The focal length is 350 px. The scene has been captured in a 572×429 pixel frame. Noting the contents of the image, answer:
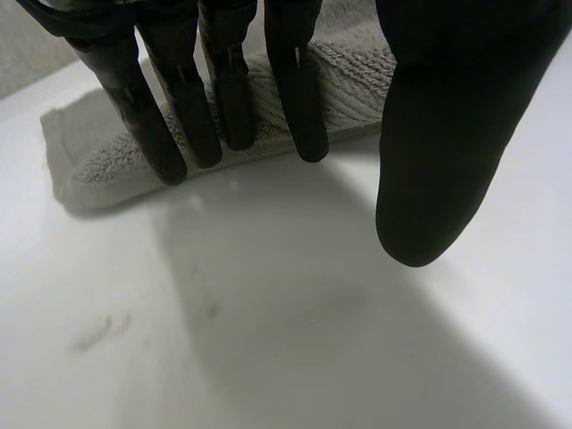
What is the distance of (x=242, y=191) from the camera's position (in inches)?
6.80

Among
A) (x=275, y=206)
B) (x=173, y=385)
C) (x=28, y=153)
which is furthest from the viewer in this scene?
(x=28, y=153)

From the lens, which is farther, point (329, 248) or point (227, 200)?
point (227, 200)

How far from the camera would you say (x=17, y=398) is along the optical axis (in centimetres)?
13.6

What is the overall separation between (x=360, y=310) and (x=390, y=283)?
0.01 meters

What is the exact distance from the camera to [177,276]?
151mm

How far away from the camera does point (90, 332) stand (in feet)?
0.47

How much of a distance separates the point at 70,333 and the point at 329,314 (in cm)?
11.2

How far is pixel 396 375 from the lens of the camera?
0.335 feet

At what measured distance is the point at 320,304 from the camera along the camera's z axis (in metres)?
0.12

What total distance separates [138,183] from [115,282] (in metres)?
0.06

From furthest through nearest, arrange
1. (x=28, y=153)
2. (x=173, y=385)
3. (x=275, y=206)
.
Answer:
(x=28, y=153)
(x=275, y=206)
(x=173, y=385)

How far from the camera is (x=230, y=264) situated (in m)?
0.15

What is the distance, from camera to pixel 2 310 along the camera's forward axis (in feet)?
0.58

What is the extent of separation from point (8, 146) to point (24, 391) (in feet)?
1.11

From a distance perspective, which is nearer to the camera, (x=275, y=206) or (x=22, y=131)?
(x=275, y=206)

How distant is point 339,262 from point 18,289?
17.3 centimetres

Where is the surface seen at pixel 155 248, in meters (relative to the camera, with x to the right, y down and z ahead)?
(-0.064, 0.015, 0.169)

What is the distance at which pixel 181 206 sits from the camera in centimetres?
18.3

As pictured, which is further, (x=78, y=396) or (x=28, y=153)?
(x=28, y=153)

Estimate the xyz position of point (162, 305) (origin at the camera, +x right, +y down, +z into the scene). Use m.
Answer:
(-0.051, 0.036, 0.143)

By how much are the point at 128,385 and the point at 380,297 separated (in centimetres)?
9.3

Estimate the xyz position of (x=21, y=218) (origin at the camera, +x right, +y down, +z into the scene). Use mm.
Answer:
(-186, 1, 243)
